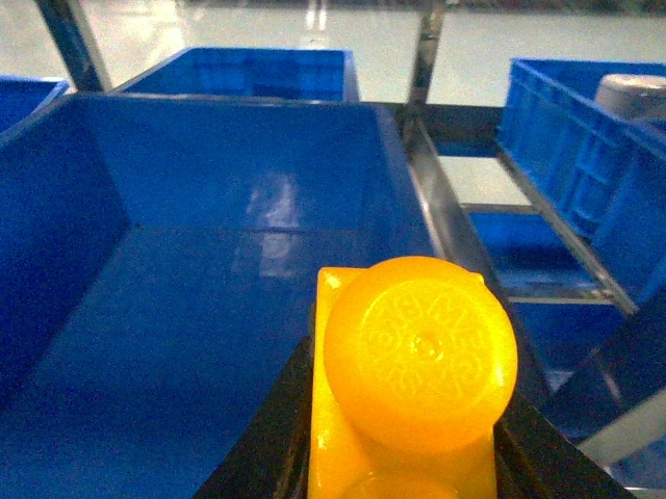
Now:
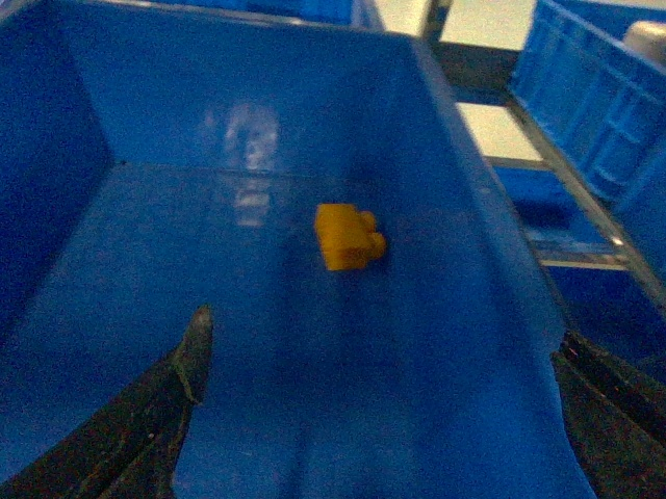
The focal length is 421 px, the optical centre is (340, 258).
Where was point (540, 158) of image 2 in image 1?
[529, 203]
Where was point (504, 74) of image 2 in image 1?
[490, 128]
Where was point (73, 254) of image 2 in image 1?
[89, 304]
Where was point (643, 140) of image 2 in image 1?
[609, 180]
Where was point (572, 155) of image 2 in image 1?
[554, 198]
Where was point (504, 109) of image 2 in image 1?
[495, 160]
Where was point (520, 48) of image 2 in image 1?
[503, 105]
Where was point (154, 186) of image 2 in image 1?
[163, 244]
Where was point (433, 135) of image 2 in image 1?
[386, 186]
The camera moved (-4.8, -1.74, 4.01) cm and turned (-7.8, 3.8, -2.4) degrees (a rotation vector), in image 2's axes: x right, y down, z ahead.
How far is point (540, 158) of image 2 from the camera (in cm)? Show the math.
In image 1: (529, 203)
Lens distortion: small
Without the rotation = (529, 203) rotated by (7.8, -3.8, 2.4) degrees = (504, 153)
Shift in x = 504 - 540 = -36 px
Pixels from centre = 504 - 340 = 164 px
Depth = (focal length * move right - pixels from centre * move ahead) / shift = (421 * (-4.8) - 164 * 4.01) / (-36) = (-2020.8 - 657.64) / (-36) = -2678.44 / (-36) = 74.4 cm
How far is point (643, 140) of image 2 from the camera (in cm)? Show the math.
In image 1: (609, 180)
Lens distortion: small
Without the rotation = (609, 180) rotated by (7.8, -3.8, 2.4) degrees = (583, 134)
Shift in x = 583 - 643 = -60 px
Pixels from centre = 583 - 340 = 243 px
Depth = (focal length * move right - pixels from centre * move ahead) / shift = (421 * (-4.8) - 243 * 4.01) / (-60) = (-2020.8 - 974.43) / (-60) = -2995.23 / (-60) = 49.9 cm
